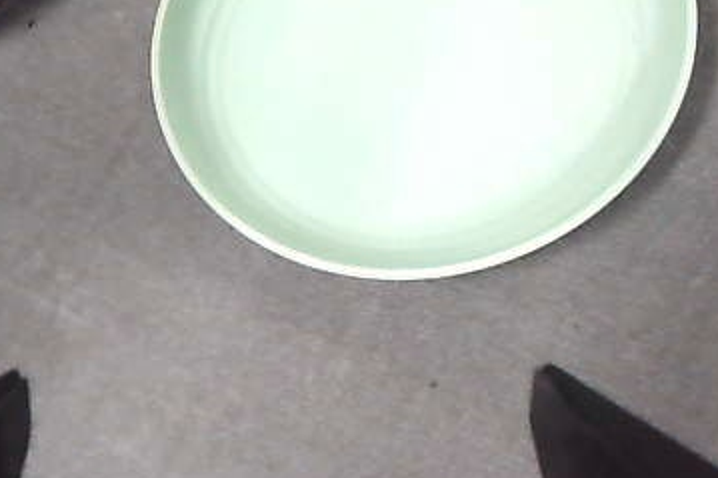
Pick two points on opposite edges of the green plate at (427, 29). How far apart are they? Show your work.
Real size ≈ 19.9 cm
Edge pixels: (153, 44), (693, 44)
Size in pixels = 693 - 153 = 540 px
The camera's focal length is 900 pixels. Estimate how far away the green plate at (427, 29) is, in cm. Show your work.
Distance = focal length * real size / size in pixels = 900 * 19.9 / 540 = 33.2 cm
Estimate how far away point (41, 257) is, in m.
0.36
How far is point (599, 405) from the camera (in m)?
0.11
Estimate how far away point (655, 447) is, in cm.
9.7
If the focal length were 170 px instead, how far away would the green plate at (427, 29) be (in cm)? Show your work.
Distance = focal length * real size / size in pixels = 170 * 19.9 / 540 = 6.3 cm
